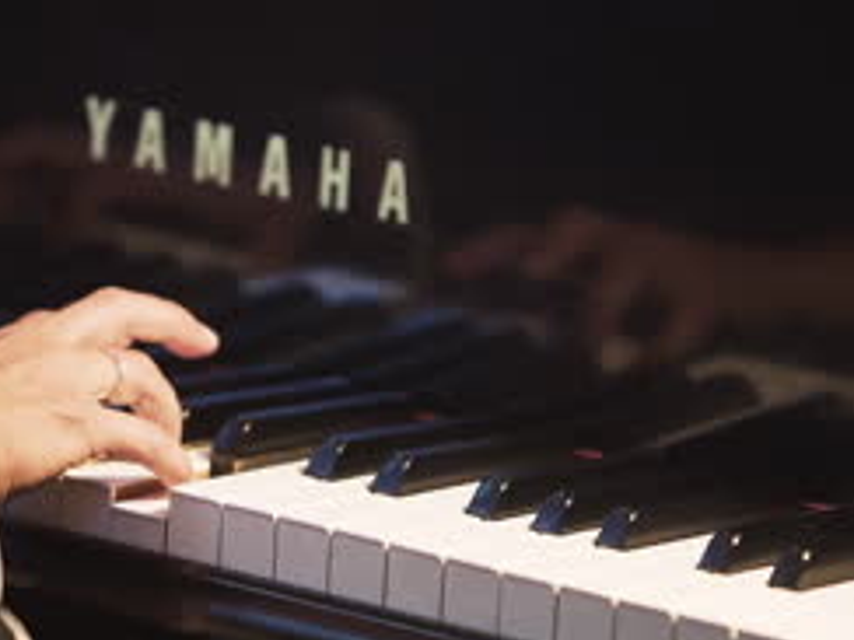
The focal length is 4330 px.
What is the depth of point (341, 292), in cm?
122.0
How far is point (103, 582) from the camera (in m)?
1.143
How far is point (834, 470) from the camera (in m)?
1.111
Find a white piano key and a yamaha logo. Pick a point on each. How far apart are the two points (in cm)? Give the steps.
White piano key: pixel (327, 547), depth ≈ 109.0 cm
Yamaha logo: pixel (222, 159), depth ≈ 123.8 cm
Difference across the image ≈ 11.1 cm
Depth difference = 123.8 - 109.0 = 14.8 cm
Total distance = sqrt(difference across the image^2 + depth difference^2) = sqrt(11.1^2 + 14.8^2) = 18.5 cm
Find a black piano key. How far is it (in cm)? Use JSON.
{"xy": [792, 484], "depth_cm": 111.3}
